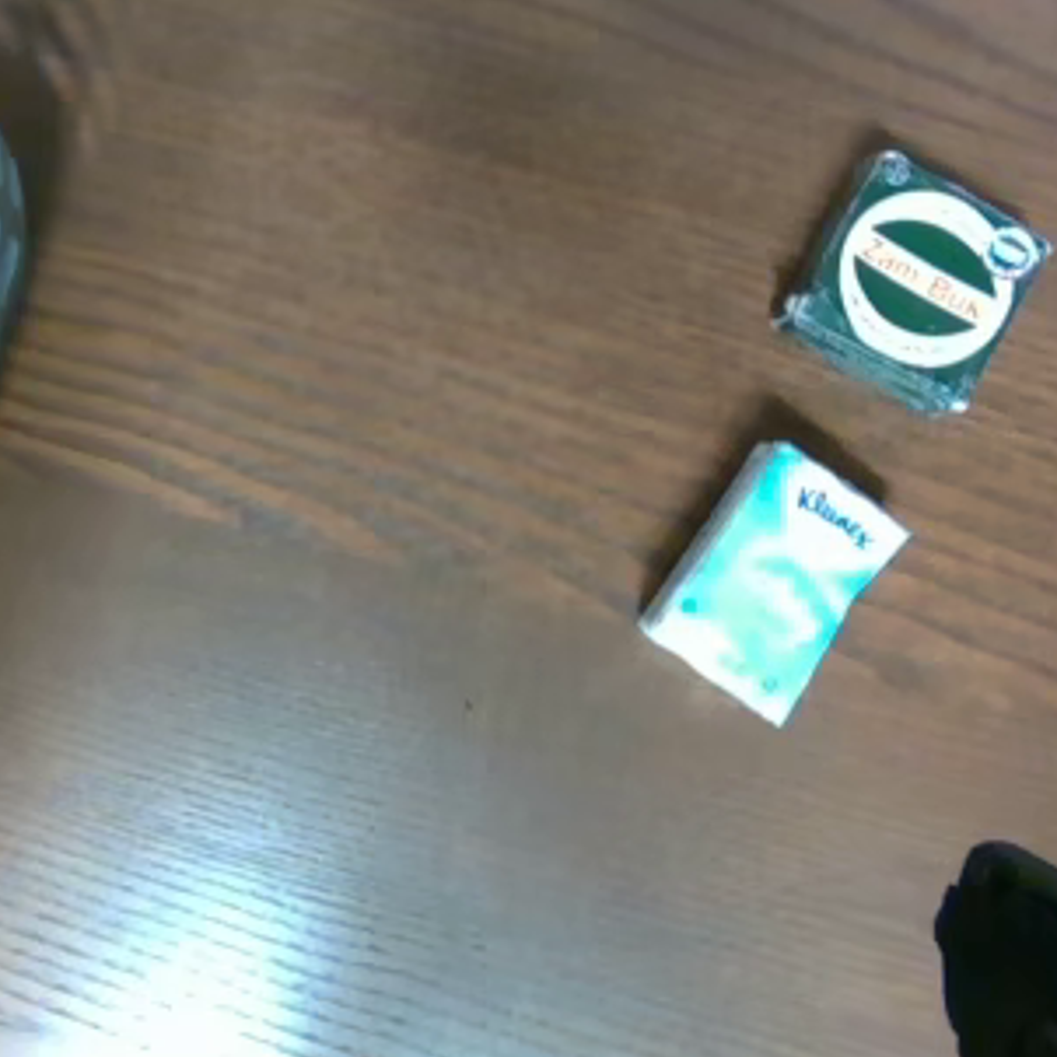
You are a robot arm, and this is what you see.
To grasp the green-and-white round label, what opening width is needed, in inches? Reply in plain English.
The green-and-white round label is roughly 2.2 inches across.

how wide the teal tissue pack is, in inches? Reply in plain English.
The real width of the teal tissue pack is roughly 1.9 inches.

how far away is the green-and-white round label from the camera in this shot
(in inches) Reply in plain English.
The green-and-white round label lies at roughly 14.1 inches from the camera.

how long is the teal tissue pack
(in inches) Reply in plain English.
Judging from the image, the teal tissue pack is about 2.8 inches long.

